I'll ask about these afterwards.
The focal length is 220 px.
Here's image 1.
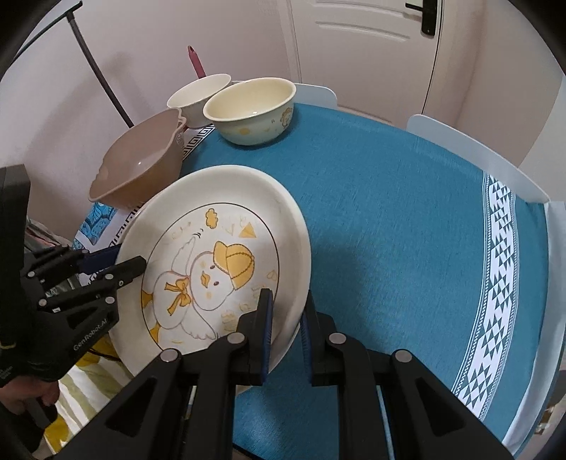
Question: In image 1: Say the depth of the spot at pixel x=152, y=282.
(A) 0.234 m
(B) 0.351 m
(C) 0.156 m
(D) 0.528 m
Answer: C

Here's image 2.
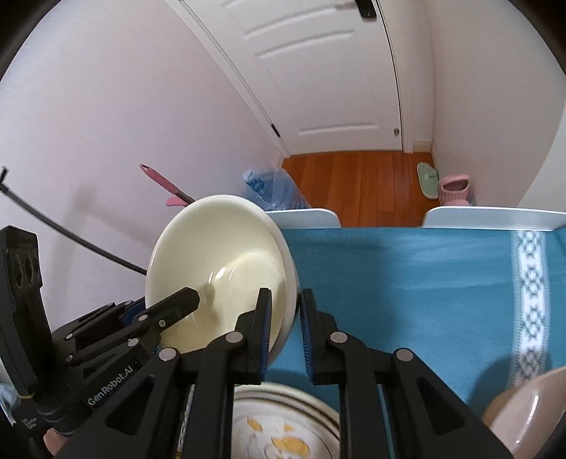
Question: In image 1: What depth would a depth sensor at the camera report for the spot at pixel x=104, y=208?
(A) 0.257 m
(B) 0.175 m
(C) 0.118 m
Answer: A

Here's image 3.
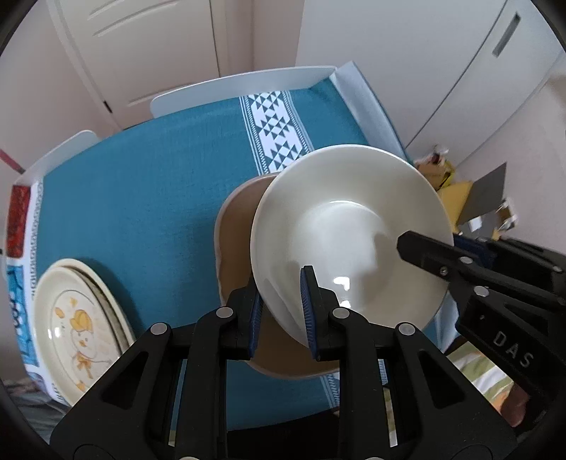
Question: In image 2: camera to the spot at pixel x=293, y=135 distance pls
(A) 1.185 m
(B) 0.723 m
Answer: A

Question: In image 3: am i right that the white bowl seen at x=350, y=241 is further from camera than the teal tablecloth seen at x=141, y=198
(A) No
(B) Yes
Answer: A

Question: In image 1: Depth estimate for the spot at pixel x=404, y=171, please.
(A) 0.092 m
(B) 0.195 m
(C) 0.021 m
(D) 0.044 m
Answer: B

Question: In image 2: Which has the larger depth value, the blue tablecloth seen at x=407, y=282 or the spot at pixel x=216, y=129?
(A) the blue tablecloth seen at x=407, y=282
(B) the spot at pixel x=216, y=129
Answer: B

